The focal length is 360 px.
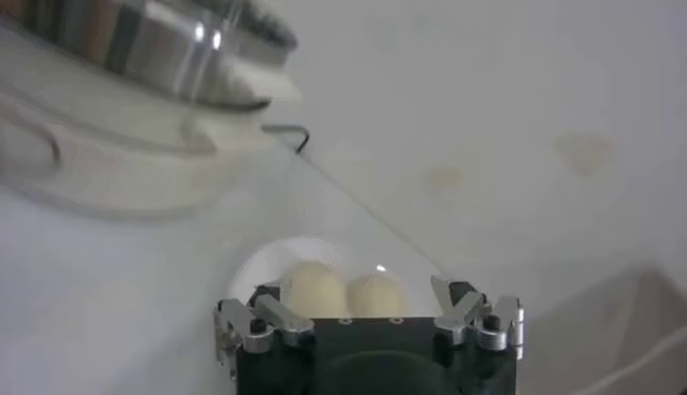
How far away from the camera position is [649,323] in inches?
21.28

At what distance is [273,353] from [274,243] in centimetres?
29.6

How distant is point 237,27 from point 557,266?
24.45 inches

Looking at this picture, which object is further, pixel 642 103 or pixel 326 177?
pixel 326 177

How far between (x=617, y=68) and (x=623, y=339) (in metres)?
0.415

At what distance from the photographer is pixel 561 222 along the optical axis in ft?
1.963

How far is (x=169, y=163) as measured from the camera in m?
0.341

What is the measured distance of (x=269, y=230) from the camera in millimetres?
482

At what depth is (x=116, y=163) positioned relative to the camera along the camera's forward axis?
1.039 ft

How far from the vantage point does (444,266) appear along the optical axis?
698mm

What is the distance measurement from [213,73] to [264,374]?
25.2cm

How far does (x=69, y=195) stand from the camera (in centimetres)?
32.8

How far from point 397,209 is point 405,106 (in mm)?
196

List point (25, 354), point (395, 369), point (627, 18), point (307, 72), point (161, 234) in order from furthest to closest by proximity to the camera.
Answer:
point (307, 72) → point (627, 18) → point (161, 234) → point (25, 354) → point (395, 369)

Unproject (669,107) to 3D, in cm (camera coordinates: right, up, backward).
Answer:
(46.5, 13.5, -51.0)

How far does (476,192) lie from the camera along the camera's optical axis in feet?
2.091

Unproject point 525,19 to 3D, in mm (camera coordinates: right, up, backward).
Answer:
(276, 282, -548)

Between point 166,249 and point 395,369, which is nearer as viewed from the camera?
point 395,369

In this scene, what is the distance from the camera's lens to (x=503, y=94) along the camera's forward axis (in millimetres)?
586

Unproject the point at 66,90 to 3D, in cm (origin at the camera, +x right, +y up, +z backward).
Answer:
(-22.0, 8.7, -27.6)

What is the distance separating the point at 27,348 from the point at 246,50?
271 mm

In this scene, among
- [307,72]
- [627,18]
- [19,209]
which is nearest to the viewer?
[19,209]

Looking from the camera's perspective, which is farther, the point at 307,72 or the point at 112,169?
the point at 307,72
